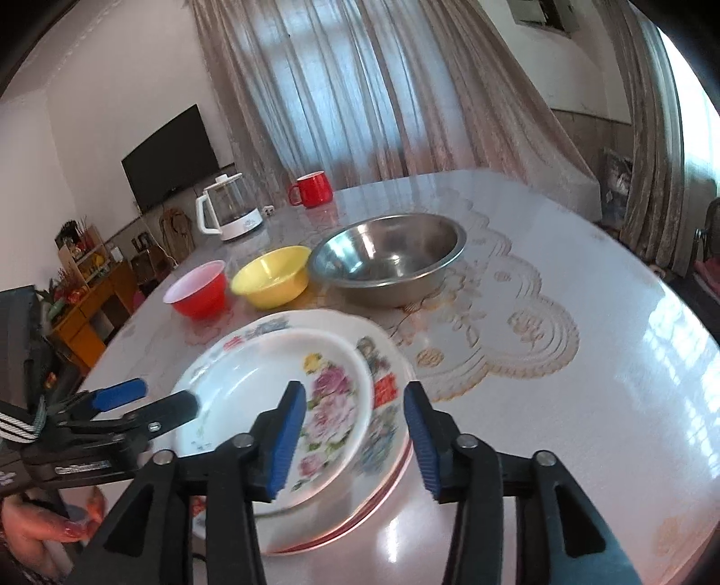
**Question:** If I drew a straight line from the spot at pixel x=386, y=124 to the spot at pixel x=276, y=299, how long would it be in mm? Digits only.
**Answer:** 1701

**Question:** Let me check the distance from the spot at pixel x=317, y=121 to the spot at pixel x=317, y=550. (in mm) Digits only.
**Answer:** 1970

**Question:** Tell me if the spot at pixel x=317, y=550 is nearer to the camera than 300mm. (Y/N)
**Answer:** Y

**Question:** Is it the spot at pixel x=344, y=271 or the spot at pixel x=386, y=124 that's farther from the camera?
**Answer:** spot at pixel x=386, y=124

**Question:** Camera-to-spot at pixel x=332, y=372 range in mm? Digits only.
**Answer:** 208

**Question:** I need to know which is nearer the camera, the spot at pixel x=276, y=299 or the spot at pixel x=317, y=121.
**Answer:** spot at pixel x=276, y=299

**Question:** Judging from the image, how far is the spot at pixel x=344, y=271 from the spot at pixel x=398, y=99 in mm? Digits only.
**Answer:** 1681

